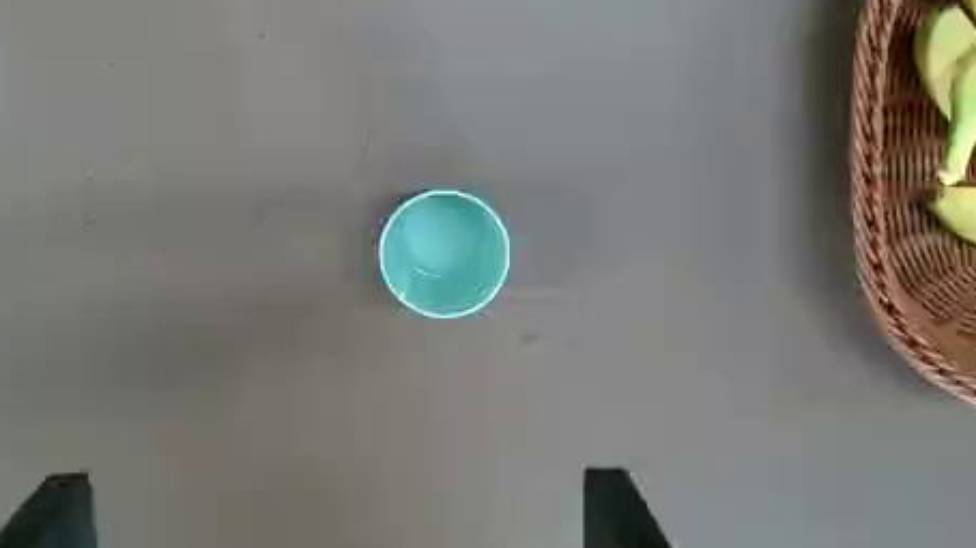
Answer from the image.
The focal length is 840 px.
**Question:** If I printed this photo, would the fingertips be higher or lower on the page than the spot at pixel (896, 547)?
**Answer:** Higher.

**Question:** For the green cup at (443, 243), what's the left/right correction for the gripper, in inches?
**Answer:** 1.7 in right.

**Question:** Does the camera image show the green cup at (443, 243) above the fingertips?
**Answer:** Yes.

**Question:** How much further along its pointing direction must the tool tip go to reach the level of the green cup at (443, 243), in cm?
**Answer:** About 40.4 cm.

